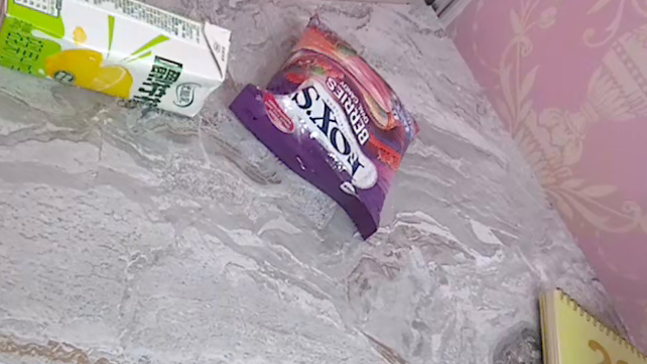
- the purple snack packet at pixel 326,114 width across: 112 mm
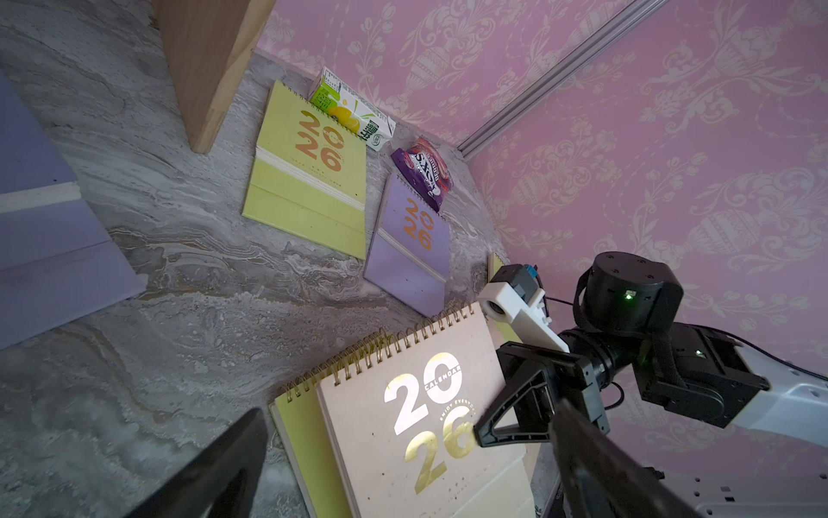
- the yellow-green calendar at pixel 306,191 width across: 146 mm
